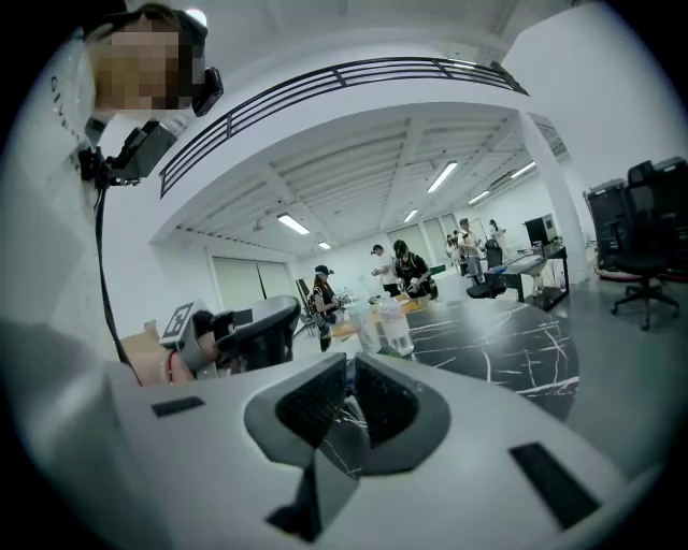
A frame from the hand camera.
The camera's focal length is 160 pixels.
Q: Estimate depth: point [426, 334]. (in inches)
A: Approx. 21.2 inches
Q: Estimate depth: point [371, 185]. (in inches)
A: Approx. 121.7 inches
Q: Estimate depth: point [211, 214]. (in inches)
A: Approx. 83.3 inches
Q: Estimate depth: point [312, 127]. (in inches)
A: Approx. 48.1 inches
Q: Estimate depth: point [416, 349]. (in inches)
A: Approx. 18.6 inches
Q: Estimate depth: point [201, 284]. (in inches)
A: Approx. 93.3 inches
